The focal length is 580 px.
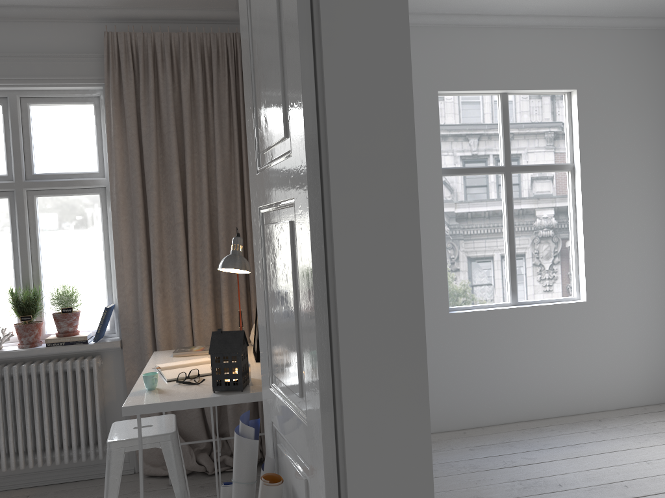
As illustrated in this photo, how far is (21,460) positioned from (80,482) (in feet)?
1.17

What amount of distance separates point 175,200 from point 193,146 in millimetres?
355

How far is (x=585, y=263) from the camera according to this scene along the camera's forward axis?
4.09 metres

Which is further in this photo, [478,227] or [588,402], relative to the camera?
[478,227]

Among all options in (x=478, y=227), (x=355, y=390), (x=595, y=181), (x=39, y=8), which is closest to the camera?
(x=355, y=390)

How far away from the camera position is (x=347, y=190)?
4.65ft

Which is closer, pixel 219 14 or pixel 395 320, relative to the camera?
pixel 395 320

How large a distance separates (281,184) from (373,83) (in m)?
0.39

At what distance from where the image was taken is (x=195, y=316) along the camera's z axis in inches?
135

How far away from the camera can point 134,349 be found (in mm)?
3437

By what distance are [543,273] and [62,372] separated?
20.3ft

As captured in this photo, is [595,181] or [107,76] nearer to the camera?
[107,76]

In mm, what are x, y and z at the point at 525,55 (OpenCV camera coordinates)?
(1335, -1326, 3980)

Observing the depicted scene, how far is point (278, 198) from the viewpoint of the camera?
1.66 m

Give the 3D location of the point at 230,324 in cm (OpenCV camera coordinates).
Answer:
(-61, 46, 343)

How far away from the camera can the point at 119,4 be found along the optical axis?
335 centimetres

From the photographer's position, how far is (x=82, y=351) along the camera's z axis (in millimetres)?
3410

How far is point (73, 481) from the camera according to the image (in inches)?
135

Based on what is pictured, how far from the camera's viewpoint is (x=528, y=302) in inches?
161

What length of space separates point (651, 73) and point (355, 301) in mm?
3814

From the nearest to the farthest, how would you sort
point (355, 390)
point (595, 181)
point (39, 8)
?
point (355, 390) → point (39, 8) → point (595, 181)

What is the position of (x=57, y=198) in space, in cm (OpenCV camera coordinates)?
(-169, -30, 353)

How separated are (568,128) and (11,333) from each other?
3.90 m
